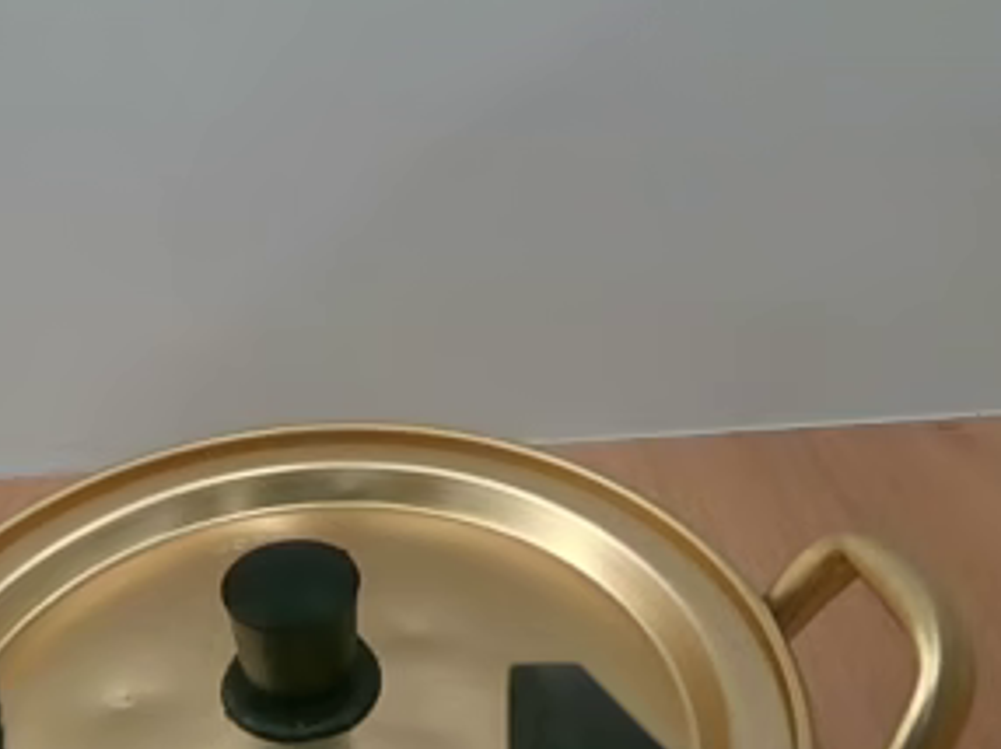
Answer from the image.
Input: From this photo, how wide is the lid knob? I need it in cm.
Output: about 2cm
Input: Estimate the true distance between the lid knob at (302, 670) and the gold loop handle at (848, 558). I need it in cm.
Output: about 10cm
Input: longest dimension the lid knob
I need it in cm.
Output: about 3cm
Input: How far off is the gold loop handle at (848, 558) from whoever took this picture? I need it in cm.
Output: about 24cm
